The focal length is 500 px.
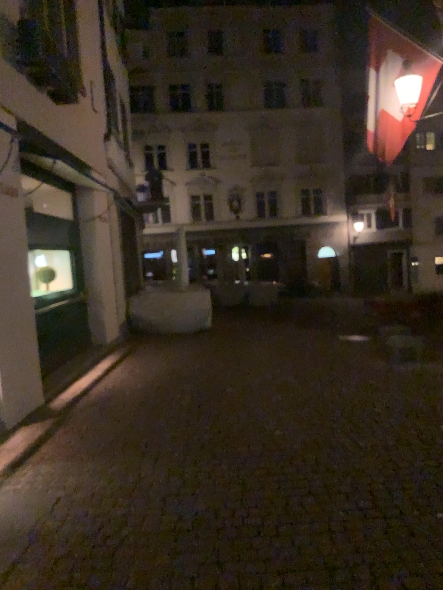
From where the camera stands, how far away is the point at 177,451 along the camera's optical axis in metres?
3.94

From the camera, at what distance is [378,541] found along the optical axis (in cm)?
258

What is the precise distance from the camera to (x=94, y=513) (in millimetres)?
2992

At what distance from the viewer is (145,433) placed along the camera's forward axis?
4367mm

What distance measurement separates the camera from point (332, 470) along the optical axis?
11.4 ft

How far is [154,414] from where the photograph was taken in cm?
487

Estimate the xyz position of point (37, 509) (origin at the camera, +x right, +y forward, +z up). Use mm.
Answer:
(-1123, 3055, -1353)

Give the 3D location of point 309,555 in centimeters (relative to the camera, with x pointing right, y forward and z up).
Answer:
(44, 250, -134)

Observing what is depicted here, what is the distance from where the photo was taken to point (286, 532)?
271 cm

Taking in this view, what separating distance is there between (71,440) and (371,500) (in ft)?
8.09

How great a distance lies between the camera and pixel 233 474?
3.48 meters

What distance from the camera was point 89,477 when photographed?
350 centimetres

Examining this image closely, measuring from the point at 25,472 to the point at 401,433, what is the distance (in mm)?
2962

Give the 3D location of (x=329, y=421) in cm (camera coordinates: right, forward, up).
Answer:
(98, 448, -120)
